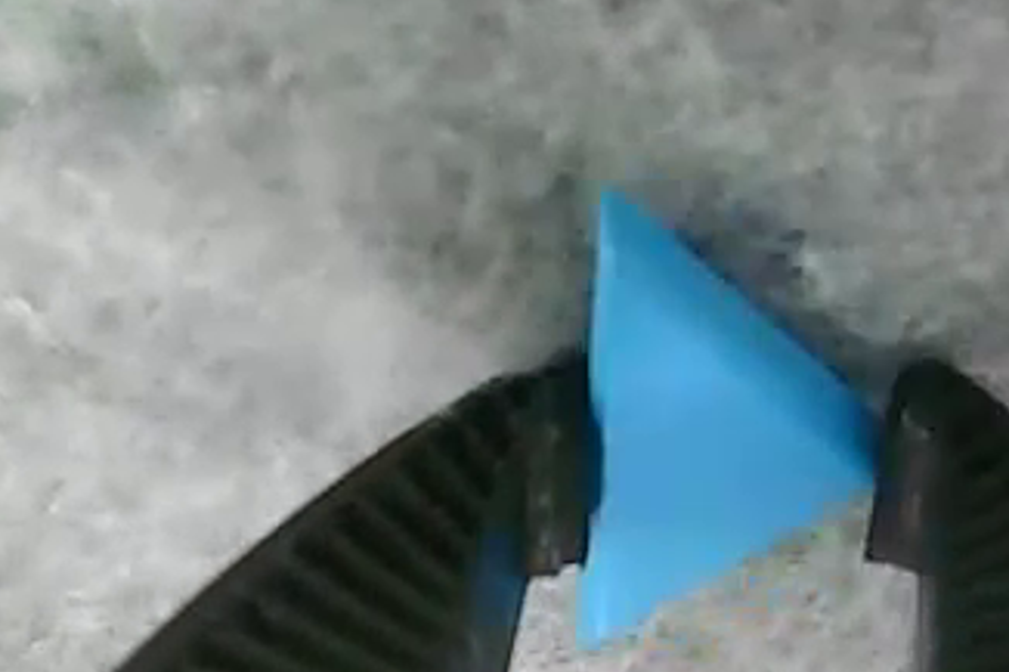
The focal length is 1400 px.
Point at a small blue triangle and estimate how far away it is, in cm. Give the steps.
Position in the image: (707, 422)
Opposite edges: (591, 417), (873, 429)
Size in the image = sqrt((873 - 591)**2 + (429 - 417)**2) = 282 px
Actual size ~ 2.4 cm
Distance from the camera = focal length * actual size / size in the image = 1400 * 2.4 / 282 = 11.9 cm
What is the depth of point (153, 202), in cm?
11.0
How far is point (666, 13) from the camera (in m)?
0.10
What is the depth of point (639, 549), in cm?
12.1
